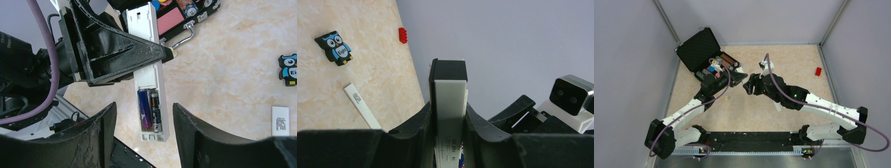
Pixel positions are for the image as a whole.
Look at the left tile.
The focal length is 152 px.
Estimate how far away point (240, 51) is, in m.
0.391
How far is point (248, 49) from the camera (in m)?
0.384
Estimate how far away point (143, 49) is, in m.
0.156
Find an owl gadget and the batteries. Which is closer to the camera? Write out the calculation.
Owl gadget: at (289, 68), depth ~ 32.4 cm
Batteries: at (150, 110), depth ~ 16.7 cm
Depths: 16.7 < 32.4
Closer to the camera: batteries
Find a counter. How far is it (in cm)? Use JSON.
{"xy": [217, 63], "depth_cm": 41.0}
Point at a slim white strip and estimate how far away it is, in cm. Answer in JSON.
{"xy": [280, 120], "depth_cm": 32.0}
